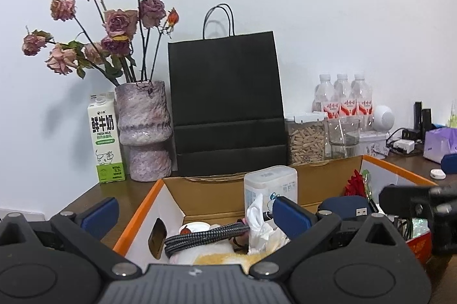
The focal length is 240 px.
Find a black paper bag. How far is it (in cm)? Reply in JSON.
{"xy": [226, 85], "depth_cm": 54.3}
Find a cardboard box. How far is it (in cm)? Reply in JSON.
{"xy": [175, 202], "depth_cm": 35.7}
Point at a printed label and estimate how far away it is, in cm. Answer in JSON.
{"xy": [330, 107], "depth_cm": 57.2}
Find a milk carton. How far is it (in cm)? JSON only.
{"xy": [101, 114], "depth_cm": 59.0}
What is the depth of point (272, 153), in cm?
54.3
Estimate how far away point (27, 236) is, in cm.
6.6
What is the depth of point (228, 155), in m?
0.556
